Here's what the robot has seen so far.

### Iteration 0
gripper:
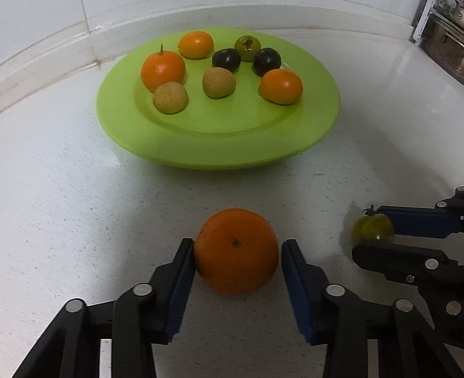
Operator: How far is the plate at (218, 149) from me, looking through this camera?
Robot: 0.151 m.
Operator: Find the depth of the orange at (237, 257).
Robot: 0.096 m.
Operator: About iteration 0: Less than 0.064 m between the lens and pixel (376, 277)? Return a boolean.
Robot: False

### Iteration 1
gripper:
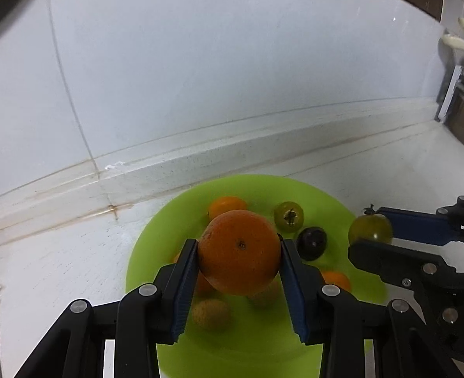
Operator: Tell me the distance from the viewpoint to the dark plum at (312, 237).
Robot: 0.189 m.
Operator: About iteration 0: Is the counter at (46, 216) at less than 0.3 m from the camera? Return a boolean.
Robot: True
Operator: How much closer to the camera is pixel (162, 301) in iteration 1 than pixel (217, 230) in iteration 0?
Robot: 0.029 m.
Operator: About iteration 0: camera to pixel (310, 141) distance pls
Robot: 0.153 m.
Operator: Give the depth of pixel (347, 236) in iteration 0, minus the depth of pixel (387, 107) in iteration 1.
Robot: -0.200 m.
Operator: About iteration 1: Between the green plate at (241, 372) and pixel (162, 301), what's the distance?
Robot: 0.108 m.
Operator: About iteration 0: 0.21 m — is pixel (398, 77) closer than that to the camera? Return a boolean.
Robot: False
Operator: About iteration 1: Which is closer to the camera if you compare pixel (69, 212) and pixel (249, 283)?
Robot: Pixel (249, 283).
